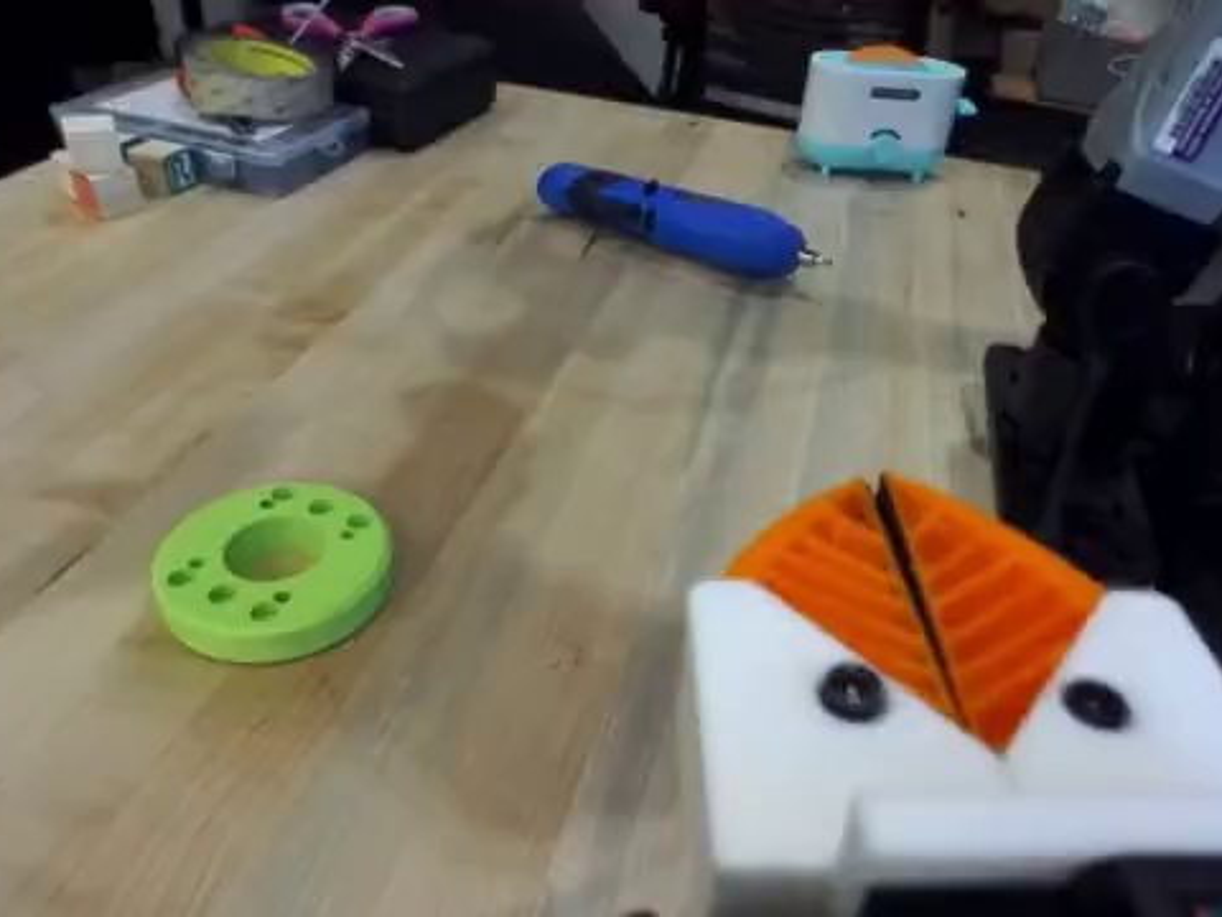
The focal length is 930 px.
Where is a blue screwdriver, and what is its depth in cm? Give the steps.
Position in the image: (673, 220)
Edges: (539, 181), (823, 263)
Size in pixels = √((823 − 539)² + (263 − 181)²) = 296 px
Physical size ≈ 21.6 cm
Depth = focal length × physical size ÷ size in pixels = 930 × 21.6 ÷ 296 = 67.9 cm
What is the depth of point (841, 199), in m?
0.783
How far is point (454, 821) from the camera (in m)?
0.301
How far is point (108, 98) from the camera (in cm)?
71.6
